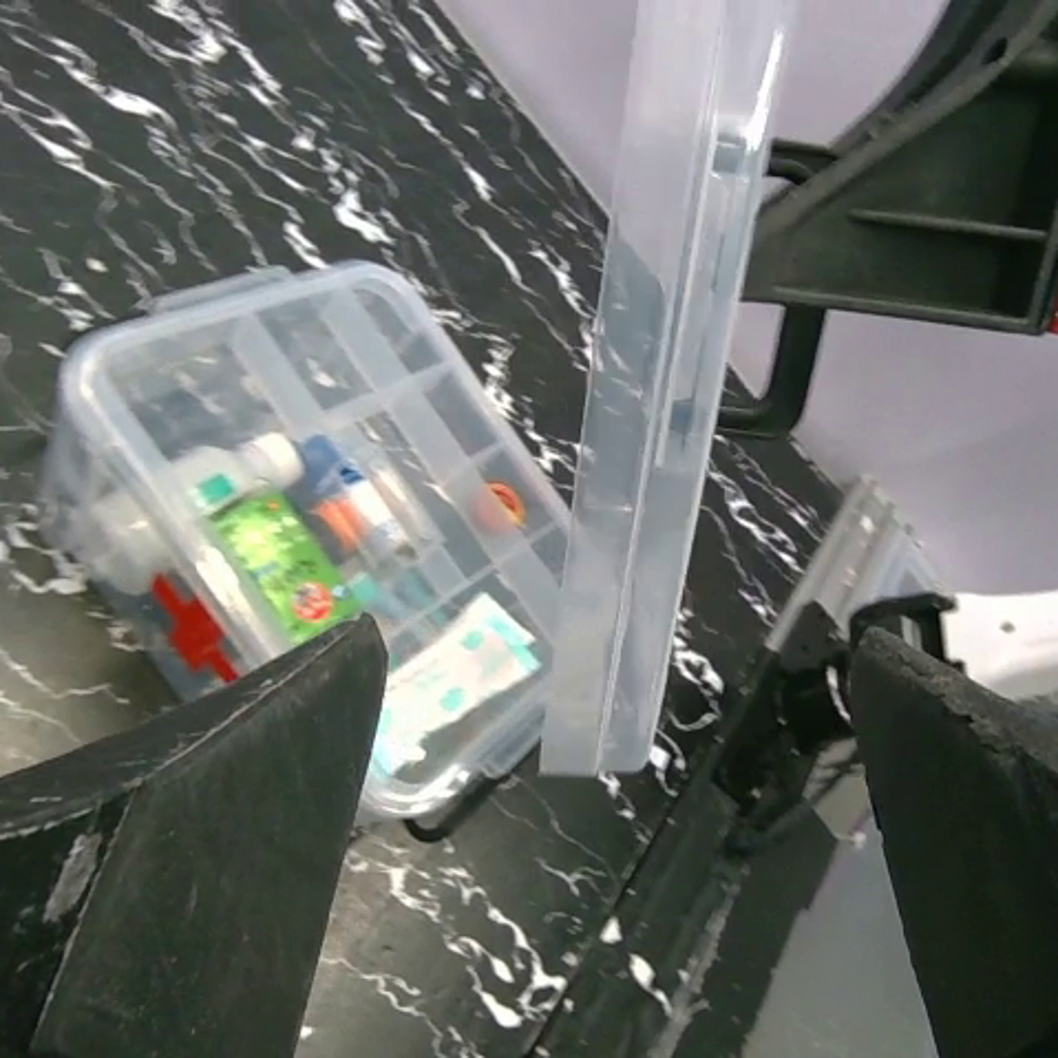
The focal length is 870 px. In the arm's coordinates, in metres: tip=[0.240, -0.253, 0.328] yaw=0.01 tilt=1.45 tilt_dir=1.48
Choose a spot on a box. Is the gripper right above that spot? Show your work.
Box: at (297, 520)
Going straight down, the gripper lands at: (156, 878)
Gap right in the picture ≈ -0.009 m (measured in the arm's xy plane; from this camera angle, the point appears right of the landing spot)
Gap up in the picture ≈ 0.113 m
Picture right, in the arm's axes = (cos(yaw), sin(yaw)) = (cos(0.01), sin(0.01)) = (1.000, 0.010)
Picture up, in the arm's axes = (-sin(yaw), cos(yaw)) = (-0.010, 1.000)
Move = gap right × picture right + gap up × picture up = -0.009 × (1.000, 0.010) + 0.113 × (-0.010, 1.000) = (-0.010, 0.113) m
Target = tip + move = (0.240, -0.253) + (-0.010, 0.113) = (0.230, -0.140) m
Length of the move = √((-0.010)² + 0.113²) = 0.113 m
Lined up (within 0.02 m)? 0.113 ≥ 0.02, so no
